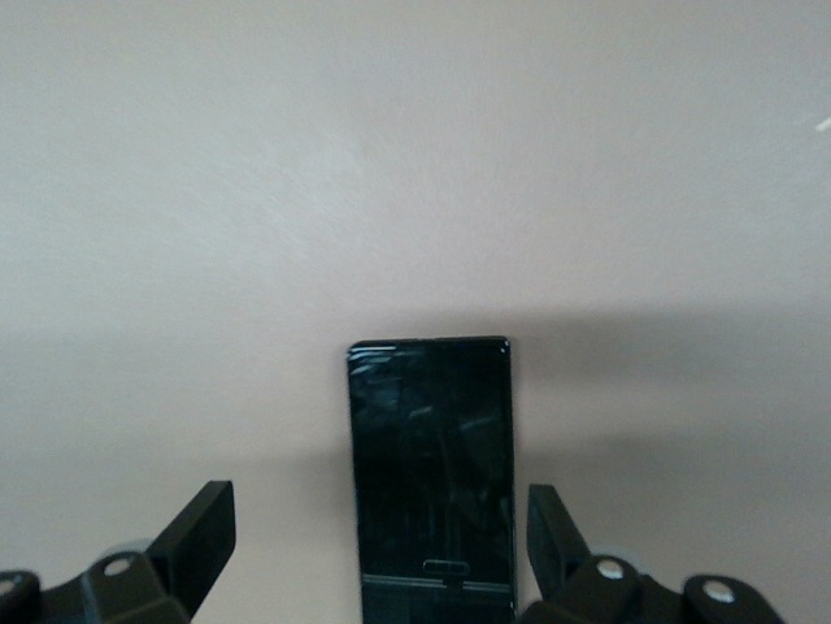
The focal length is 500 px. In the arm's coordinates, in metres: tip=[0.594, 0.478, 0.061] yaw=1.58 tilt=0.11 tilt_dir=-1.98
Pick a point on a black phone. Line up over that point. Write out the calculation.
Black phone: pixel (429, 399)
Going straight down, the gripper lands at: (404, 445)
Offset right in the picture ≈ 0.010 m
Offset up in the picture ≈ 0.019 m
Picture right, in the arm's axes = (cos(yaw), sin(yaw)) = (cos(1.58), sin(1.58)) = (-0.009, 1.000)
Picture up, in the arm's axes = (-sin(yaw), cos(yaw)) = (-1.000, -0.009)
Move = offset right × picture right + offset up × picture up = 0.010 × (-0.009, 1.000) + 0.019 × (-1.000, -0.009) = (-0.019, 0.010) m
New position = tip + move = (0.594, 0.478) + (-0.019, 0.010) = (0.575, 0.488) m
Distance to move = √((-0.019)² + 0.010²) = 0.021 m
Lined up already (within 0.02 m)? 0.021 ≥ 0.02, so no
